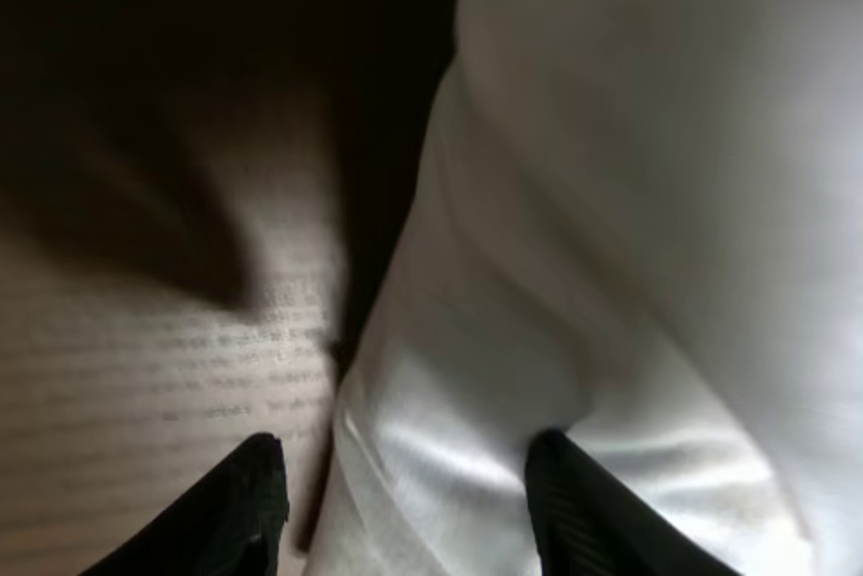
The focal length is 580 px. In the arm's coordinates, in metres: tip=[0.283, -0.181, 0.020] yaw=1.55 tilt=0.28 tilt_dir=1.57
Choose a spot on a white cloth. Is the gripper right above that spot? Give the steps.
White cloth: at (676, 283)
Going straight down, the gripper lands at: (378, 396)
Offset right in the picture ≈ 0.058 m
Offset up in the picture ≈ 0.020 m
Picture right, in the arm's axes = (cos(yaw), sin(yaw)) = (cos(1.55), sin(1.55)) = (0.021, 1.000)
Picture up, in the arm's axes = (-sin(yaw), cos(yaw)) = (-1.000, 0.021)
Move = offset right × picture right + offset up × picture up = 0.058 × (0.021, 1.000) + 0.020 × (-1.000, 0.021) = (-0.019, 0.058) m
New position = tip + move = (0.283, -0.181) + (-0.019, 0.058) = (0.264, -0.123) m
Distance to move = √((-0.019)² + 0.058²) = 0.061 m
Lined up (within 0.02 m)? 0.061 ≥ 0.02, so no
